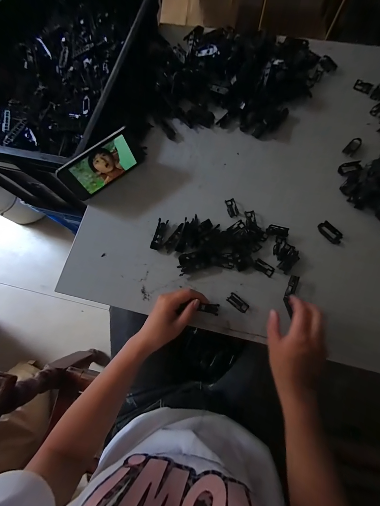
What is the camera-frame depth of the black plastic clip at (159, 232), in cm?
41.8
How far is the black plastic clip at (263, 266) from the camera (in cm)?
40.0
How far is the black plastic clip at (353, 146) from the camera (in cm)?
45.6
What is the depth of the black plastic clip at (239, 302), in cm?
37.8
